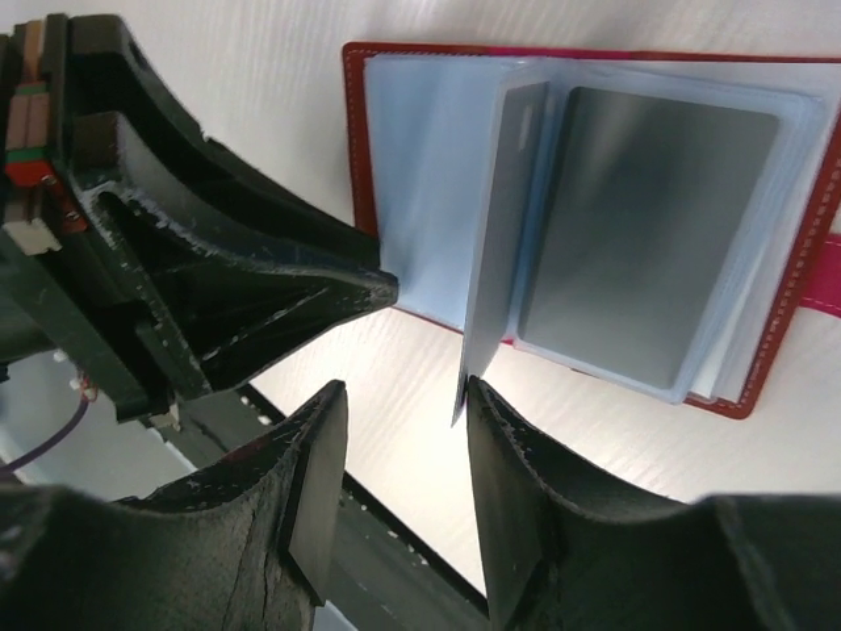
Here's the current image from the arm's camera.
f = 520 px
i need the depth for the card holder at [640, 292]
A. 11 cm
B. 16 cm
B
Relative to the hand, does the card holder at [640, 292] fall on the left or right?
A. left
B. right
B
